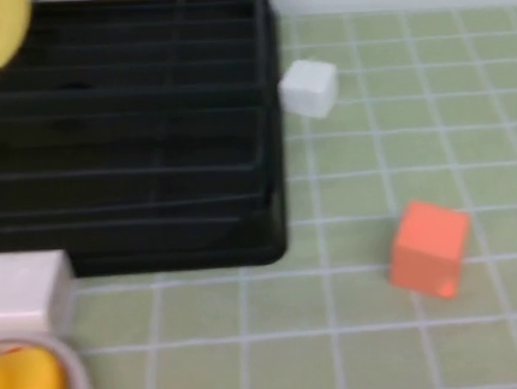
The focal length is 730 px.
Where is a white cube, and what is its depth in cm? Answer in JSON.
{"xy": [308, 86], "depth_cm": 51.7}
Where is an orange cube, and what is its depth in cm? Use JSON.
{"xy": [429, 248], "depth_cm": 38.5}
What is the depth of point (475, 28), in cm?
63.3
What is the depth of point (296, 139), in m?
0.52
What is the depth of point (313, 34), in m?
0.62
